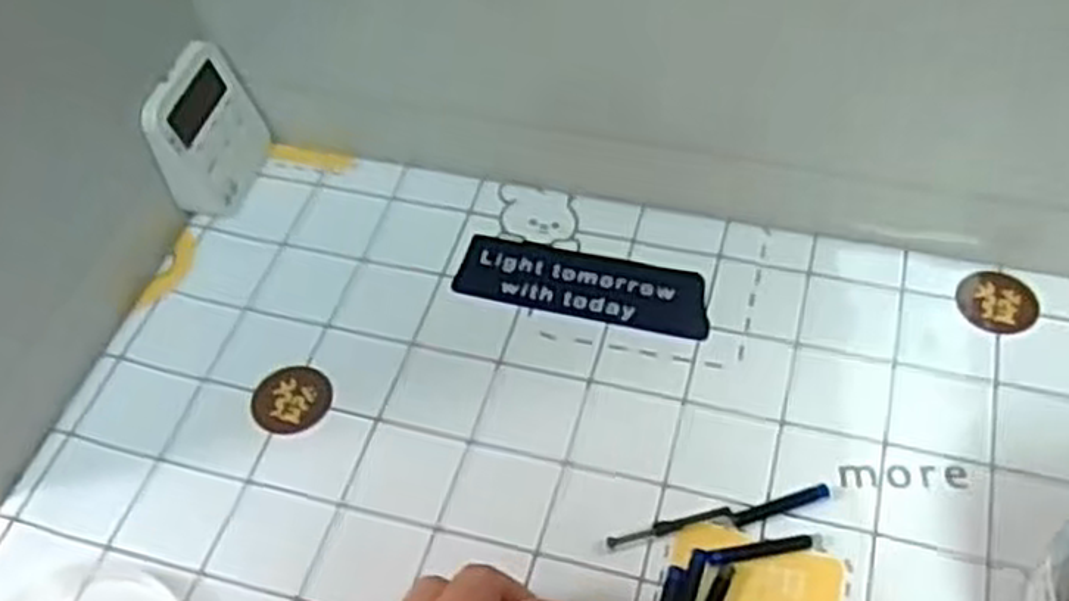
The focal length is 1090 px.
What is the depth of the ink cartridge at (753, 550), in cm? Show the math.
Edges: (706, 559), (813, 540)
Physical size ≈ 4.8 cm
Apparent size = √((813 − 706)² + (559 − 540)²) = 109 px
Distance from the camera = focal length × physical size ÷ apparent size = 1090 × 4.8 ÷ 109 = 48.0 cm
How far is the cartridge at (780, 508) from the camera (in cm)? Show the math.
Edges: (731, 522), (831, 488)
Physical size ≈ 4.8 cm
Apparent size = √((831 − 731)² + (522 − 488)²) = 106 px
Distance from the camera = focal length × physical size ÷ apparent size = 1090 × 4.8 ÷ 106 = 49.4 cm
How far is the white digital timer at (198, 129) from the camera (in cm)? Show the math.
Edges: (167, 71), (245, 197)
Physical size ≈ 8.5 cm
Apparent size = √((245 − 167)² + (197 − 71)²) = 148 px
Distance from the camera = focal length × physical size ÷ apparent size = 1090 × 8.5 ÷ 148 = 62.6 cm
